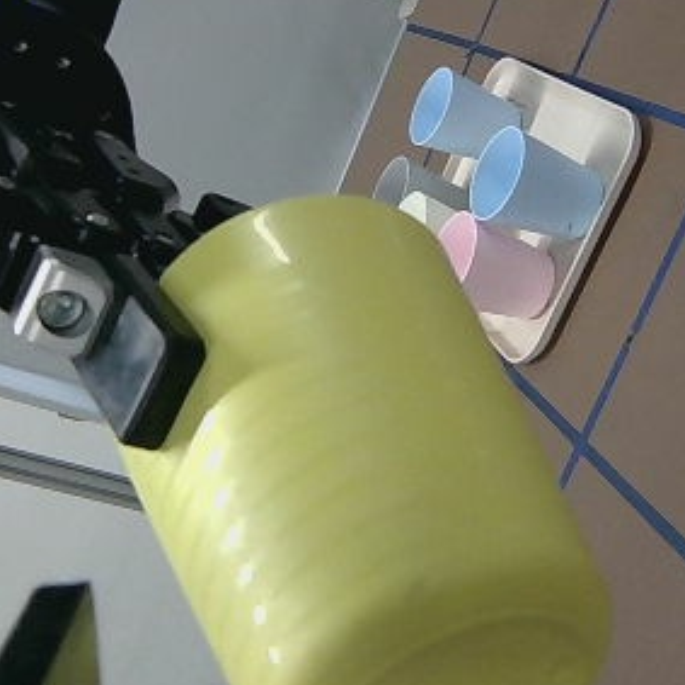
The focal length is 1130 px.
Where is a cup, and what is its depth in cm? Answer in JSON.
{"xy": [456, 114], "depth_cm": 100.8}
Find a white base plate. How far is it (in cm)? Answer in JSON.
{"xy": [596, 131], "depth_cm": 91.2}
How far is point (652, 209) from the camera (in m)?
0.814
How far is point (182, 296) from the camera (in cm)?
20.6
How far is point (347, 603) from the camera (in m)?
0.163
